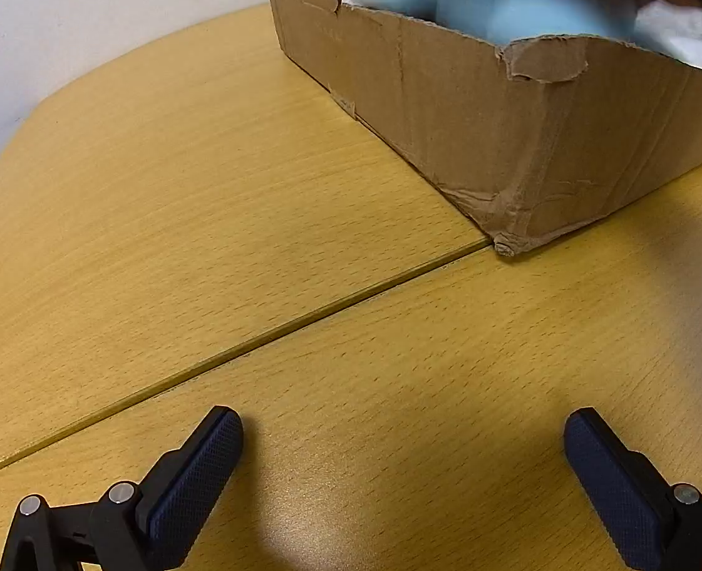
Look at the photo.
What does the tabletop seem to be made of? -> Wood or wood laminate
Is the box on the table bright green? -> No, it's brown
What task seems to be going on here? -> The open gripper seems to be about to take something out of the box or put something into it, though it holds nothing yet.
how much farther is the spot at [334, 144] compared to the spot at [525, 239]
Reply in plain English. -> 3.1 inches more distance.
From the camera's viewpoint, is the spot at [360, 18] closer in than the shallow cardboard box at pixel [535, 130]? -> no
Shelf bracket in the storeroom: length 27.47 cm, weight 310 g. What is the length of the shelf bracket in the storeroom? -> 27.47 cm
